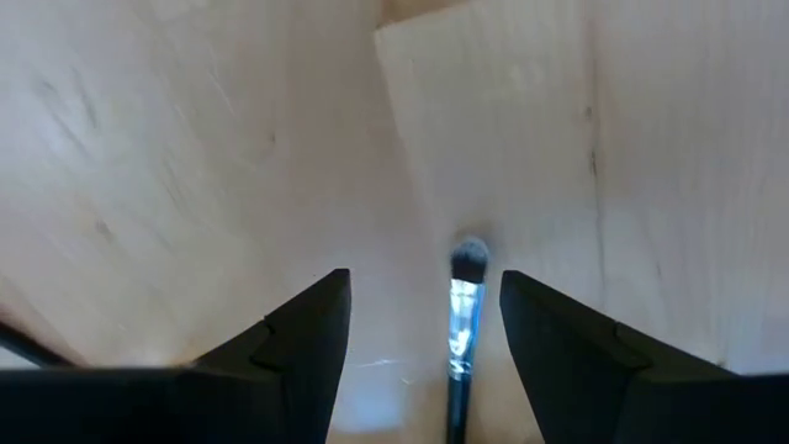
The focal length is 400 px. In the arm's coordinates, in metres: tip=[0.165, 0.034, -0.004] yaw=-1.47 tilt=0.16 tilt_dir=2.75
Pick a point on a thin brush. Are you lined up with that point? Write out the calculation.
Thin brush: at (462, 323)
Going straight down, the gripper lands at: (430, 261)
Error right in the picture ≈ 0.011 m
Error up in the picture ≈ -0.022 m
Picture right, in the arm's axes = (cos(yaw), sin(yaw)) = (cos(-1.47), sin(-1.47)) = (0.101, -0.995)
Picture up, in the arm's axes = (-sin(yaw), cos(yaw)) = (0.995, 0.101)
Move = error right · picture right + error up · picture up = 0.011 · (0.101, -0.995) + (-0.022) · (0.995, 0.101) = (-0.021, -0.013) m
Target = tip + move = (0.165, 0.034) + (-0.021, -0.013) = (0.144, 0.021) m
Distance to move = √((-0.021)² + (-0.013)²) = 0.025 m
Lined up (within 0.02 m)? 0.025 ≥ 0.02, so no
